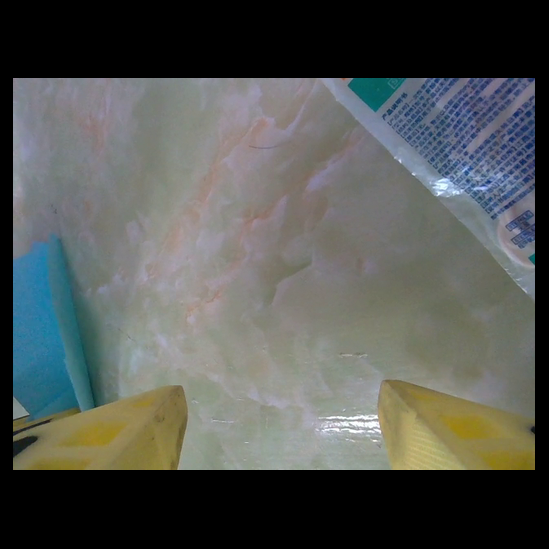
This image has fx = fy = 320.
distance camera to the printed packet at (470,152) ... 85 millimetres
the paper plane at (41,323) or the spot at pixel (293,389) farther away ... the paper plane at (41,323)
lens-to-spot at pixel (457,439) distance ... 61 millimetres
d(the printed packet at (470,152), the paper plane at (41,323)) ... 306 millimetres
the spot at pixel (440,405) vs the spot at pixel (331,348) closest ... the spot at pixel (440,405)
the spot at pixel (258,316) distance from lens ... 143 millimetres
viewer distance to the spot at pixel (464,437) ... 71 millimetres
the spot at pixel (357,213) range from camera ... 111 millimetres
